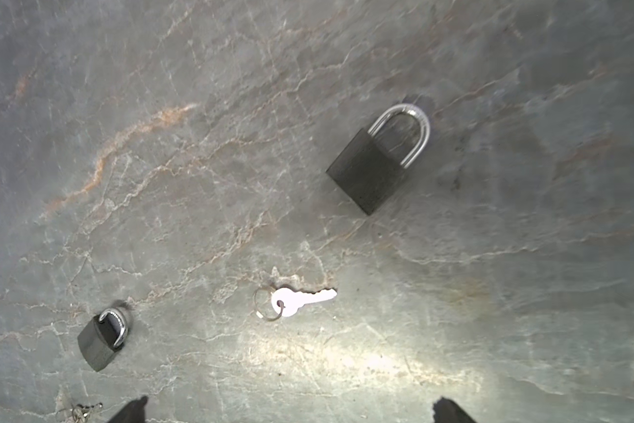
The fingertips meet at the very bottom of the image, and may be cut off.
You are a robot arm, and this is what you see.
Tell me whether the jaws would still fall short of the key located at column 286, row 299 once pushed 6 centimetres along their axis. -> Yes
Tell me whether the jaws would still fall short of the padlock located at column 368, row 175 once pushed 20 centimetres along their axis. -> No
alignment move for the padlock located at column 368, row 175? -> 4.1 centimetres to the right, 3.7 centimetres up
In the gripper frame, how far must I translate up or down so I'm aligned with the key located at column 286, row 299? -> 3.7 centimetres down
